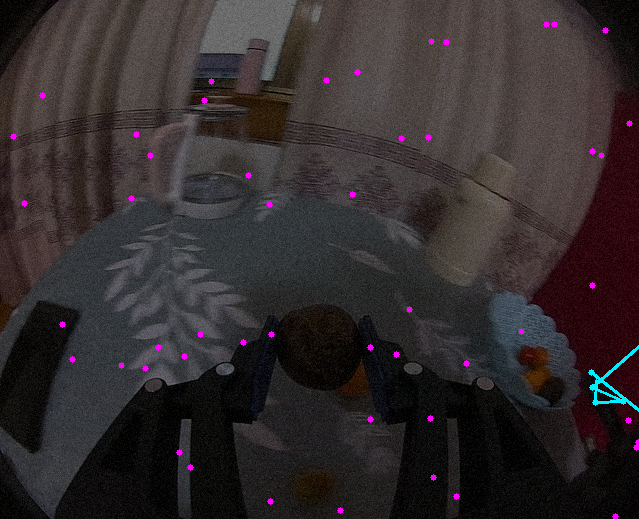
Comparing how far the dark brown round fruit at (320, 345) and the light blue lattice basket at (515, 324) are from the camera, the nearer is the dark brown round fruit.
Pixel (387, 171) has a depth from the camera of 55.2 cm.
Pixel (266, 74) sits 56.3 cm from the camera.
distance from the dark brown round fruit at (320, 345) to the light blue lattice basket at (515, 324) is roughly 39.2 cm
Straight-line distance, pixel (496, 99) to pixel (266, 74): 66.6 cm.
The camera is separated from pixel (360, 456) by 14.5 cm.
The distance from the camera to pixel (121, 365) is 14.8 cm.
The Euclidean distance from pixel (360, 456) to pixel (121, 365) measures 21.2 cm.
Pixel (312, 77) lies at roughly 40.3 cm from the camera.
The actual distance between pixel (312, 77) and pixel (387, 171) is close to 28.4 cm.
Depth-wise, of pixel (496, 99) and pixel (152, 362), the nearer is pixel (152, 362).
